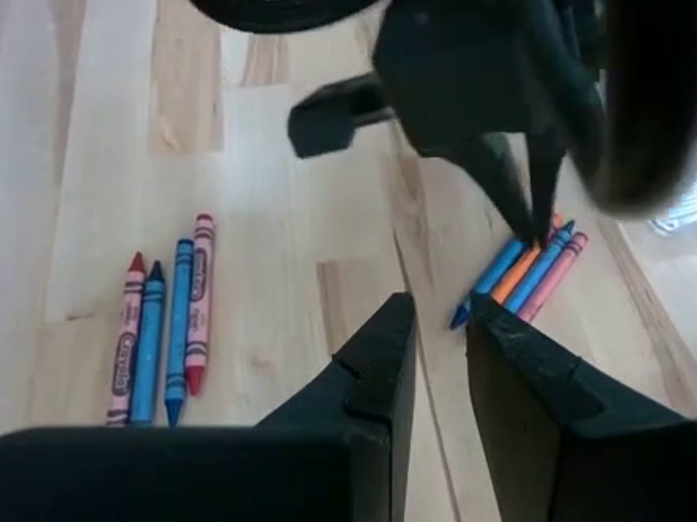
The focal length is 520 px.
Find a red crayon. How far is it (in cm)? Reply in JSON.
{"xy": [200, 319], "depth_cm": 24.4}
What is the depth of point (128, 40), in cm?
33.4
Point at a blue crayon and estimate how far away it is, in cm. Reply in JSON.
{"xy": [150, 330], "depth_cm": 23.9}
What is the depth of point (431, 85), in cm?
14.9
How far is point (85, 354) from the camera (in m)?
0.237
